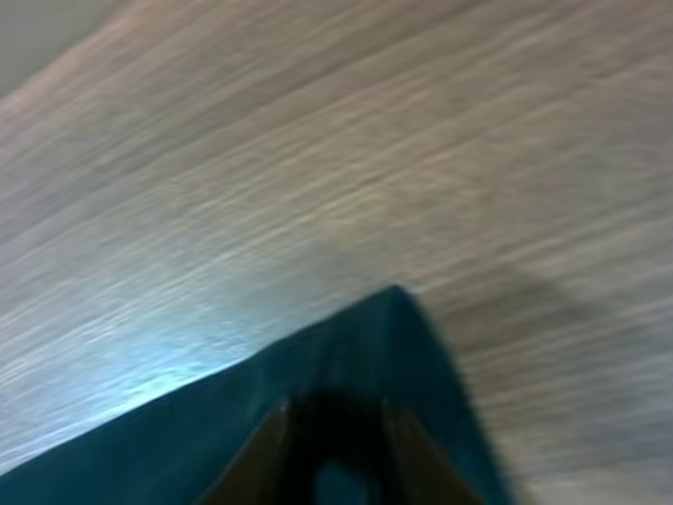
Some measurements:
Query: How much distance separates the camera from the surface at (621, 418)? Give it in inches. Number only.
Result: 5.1
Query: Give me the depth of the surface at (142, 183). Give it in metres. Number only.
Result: 0.222
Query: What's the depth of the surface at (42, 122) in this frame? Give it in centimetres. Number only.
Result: 26.2
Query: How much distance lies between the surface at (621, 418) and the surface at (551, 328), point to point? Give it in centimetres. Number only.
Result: 3.1
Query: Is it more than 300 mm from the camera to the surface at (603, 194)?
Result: no
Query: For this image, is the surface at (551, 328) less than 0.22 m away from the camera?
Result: yes
